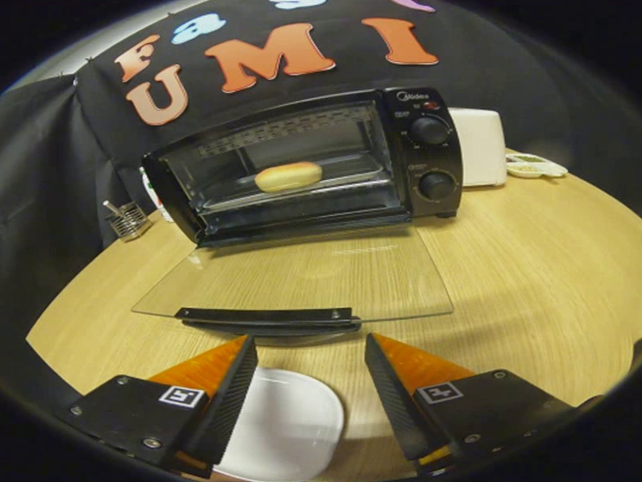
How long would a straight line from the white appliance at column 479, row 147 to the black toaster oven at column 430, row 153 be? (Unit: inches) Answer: 4.6 in
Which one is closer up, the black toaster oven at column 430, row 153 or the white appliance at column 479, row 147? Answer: the black toaster oven
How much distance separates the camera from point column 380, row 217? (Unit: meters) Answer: 0.251 m
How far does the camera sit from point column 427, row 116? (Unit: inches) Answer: 6.7 in
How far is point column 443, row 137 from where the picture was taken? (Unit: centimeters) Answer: 17.9 cm
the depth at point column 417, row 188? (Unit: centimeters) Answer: 22.7 cm
